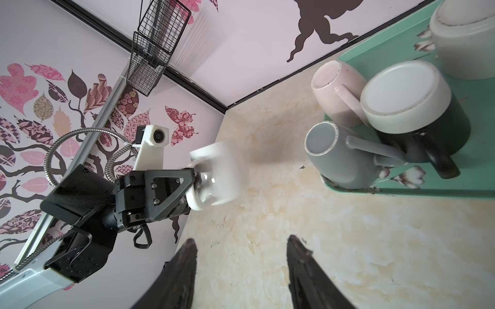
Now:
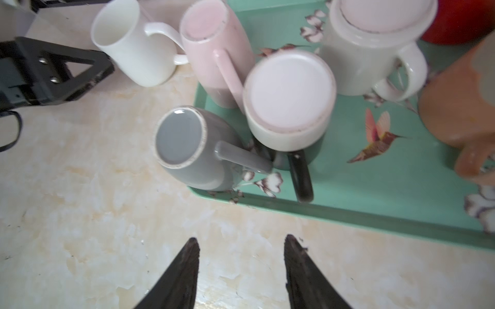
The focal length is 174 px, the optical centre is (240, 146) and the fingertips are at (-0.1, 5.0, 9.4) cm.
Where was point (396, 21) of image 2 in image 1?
out of view
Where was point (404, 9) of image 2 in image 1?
out of view
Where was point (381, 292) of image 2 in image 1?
out of view
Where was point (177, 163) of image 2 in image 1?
[320, 152]
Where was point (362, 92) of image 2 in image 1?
out of view
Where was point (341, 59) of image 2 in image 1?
[459, 51]
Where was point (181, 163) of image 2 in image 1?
[323, 152]
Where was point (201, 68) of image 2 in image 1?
[326, 102]
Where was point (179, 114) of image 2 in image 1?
[319, 126]
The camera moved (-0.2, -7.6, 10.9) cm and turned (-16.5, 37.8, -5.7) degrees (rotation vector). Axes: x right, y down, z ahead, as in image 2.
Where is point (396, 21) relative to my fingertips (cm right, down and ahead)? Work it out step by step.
Same point in image 1: out of view, so can't triangulate
Estimated depth ≈ 14.2 cm
Right of the camera ≈ 12.9 cm
Down from the camera ≈ -9.6 cm
Offset = (right, down, depth) - fingertips = (12.9, -9.6, 14.2) - (-0.1, 5.0, 9.4) = (13.0, -14.6, 4.8) cm
Between the fingers? no
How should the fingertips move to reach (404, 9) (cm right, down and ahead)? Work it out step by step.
Same point in image 1: out of view, so can't triangulate
Estimated depth ≈ 14.3 cm
Right of the camera ≈ 13.6 cm
Down from the camera ≈ -10.6 cm
Offset = (right, down, depth) - fingertips = (13.6, -10.6, 14.3) - (-0.1, 5.0, 9.4) = (13.7, -15.6, 4.9) cm
Between the fingers? no
